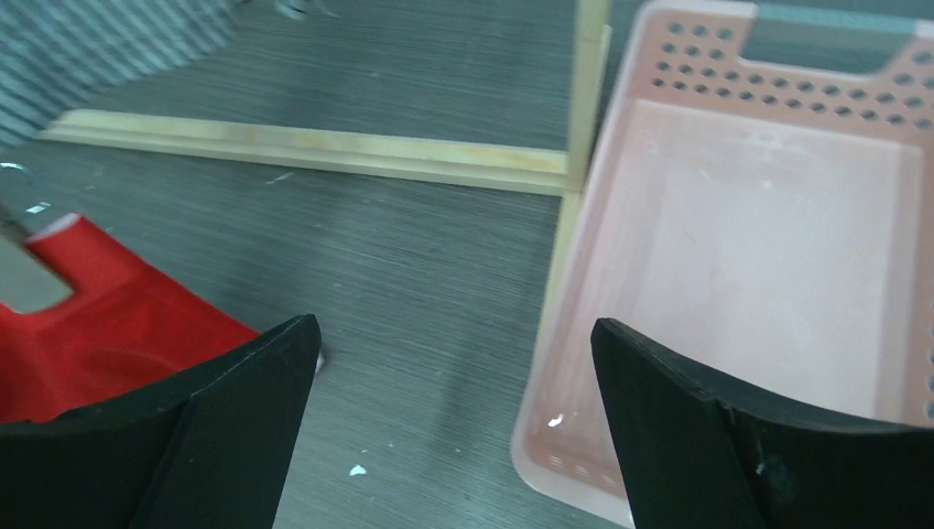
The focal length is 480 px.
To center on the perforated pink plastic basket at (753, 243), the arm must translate right.
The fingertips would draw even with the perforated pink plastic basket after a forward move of 13.3 centimeters.
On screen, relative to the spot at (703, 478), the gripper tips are higher.
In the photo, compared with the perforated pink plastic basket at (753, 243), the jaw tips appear lower.
